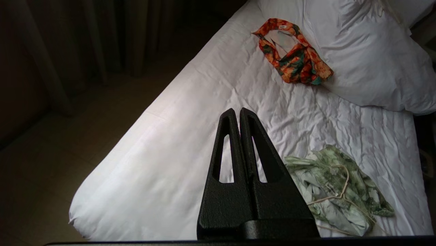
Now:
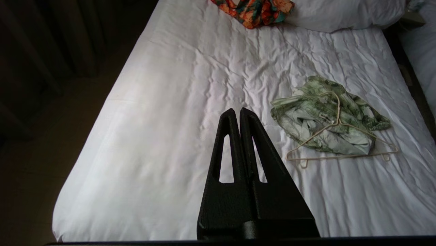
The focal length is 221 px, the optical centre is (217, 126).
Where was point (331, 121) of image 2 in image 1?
[335, 194]
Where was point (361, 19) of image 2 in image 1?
[394, 103]
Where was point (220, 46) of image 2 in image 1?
[255, 91]
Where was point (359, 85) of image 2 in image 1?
[374, 165]
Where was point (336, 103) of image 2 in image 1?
[344, 177]
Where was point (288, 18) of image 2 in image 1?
[324, 83]
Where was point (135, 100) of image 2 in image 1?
[168, 120]
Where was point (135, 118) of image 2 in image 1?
[163, 136]
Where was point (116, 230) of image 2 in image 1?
[119, 230]
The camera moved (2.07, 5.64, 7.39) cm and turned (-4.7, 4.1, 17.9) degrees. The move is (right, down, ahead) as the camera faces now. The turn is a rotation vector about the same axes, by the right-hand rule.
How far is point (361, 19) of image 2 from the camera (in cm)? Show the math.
Match in image 1: (394, 103)
Lens distortion: small
Without the rotation = (394, 103) rotated by (4.7, -4.1, -17.9) degrees = (355, 37)
Parallax in y = 37 - 19 = 18 px
Pixels from centre = 37 - 126 = -89 px
Depth = (focal length · move down - pixels from centre · move ahead) / parallax = (221 · 5.64 - (-89) · 7.39) / 18 = (1246.44 - (-657.71)) / 18 = 1904.15 / 18 = 105.8 cm
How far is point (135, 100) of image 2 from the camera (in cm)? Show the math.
Match in image 1: (168, 120)
Lens distortion: small
Without the rotation = (168, 120) rotated by (4.7, -4.1, -17.9) degrees = (149, 120)
Parallax in y = 120 - 100 = 20 px
Pixels from centre = 120 - 126 = -6 px
Depth = (focal length · move down - pixels from centre · move ahead) / parallax = (221 · 5.64 - (-6) · 7.39) / 20 = (1246.44 - (-44.34)) / 20 = 1290.78 / 20 = 64.5 cm
